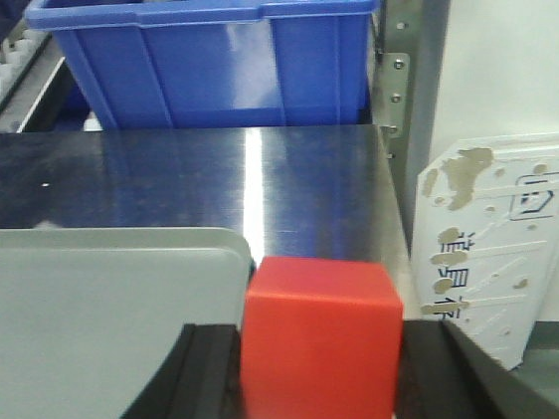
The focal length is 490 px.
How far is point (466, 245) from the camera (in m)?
0.946
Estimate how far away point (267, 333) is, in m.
0.100
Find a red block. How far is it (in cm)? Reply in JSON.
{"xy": [323, 318], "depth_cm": 9.9}
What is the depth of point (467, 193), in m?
0.877
